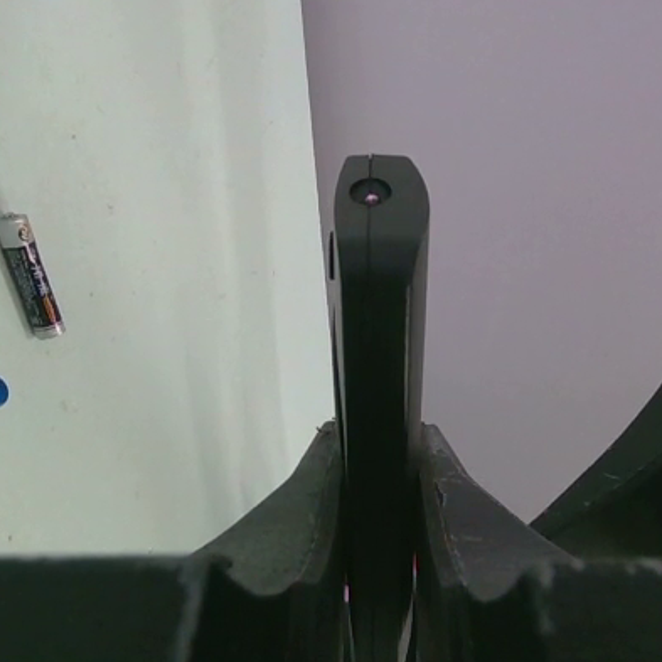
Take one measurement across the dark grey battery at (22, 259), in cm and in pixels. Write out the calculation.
Actual size ≈ 4.3 cm
Opposite edges: (6, 212), (49, 336)
Size in the image = √((49 − 6)² + (336 − 212)²) = 131 px
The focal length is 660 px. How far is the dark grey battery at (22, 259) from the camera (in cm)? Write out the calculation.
Depth = focal length × actual size / size in the image = 660 × 4.3 / 131 = 21.7 cm
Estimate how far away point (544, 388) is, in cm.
71.7
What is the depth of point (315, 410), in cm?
59.2
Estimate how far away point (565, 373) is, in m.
0.71
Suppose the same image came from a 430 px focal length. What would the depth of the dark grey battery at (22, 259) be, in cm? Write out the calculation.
Depth = focal length × actual size / size in the image = 430 × 4.3 / 131 = 14.1 cm
